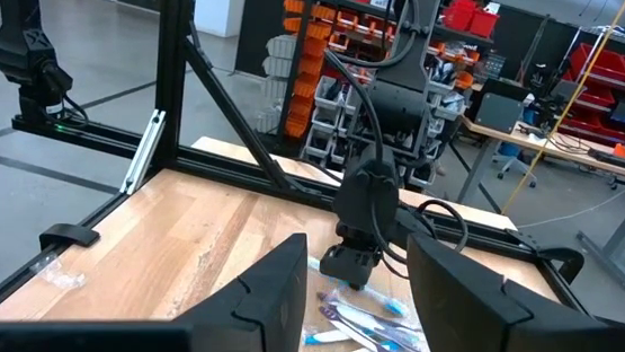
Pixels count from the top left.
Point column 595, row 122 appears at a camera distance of 434.1 cm.
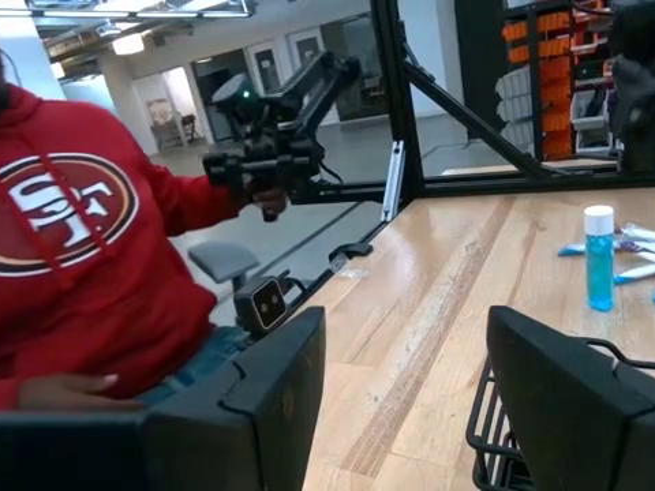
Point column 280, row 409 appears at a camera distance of 7.0 cm.
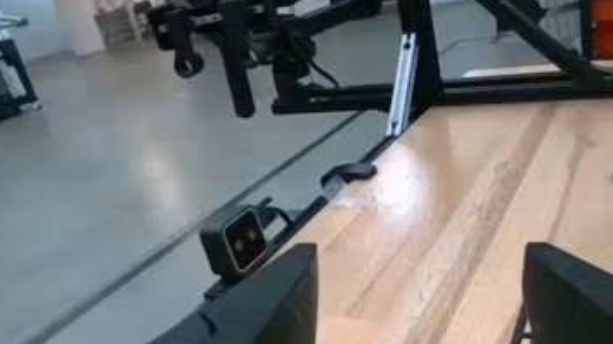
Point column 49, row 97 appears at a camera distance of 550.6 cm.
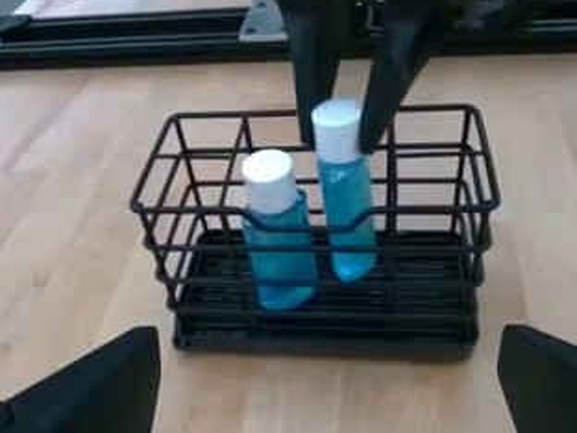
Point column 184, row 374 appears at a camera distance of 30.7 cm.
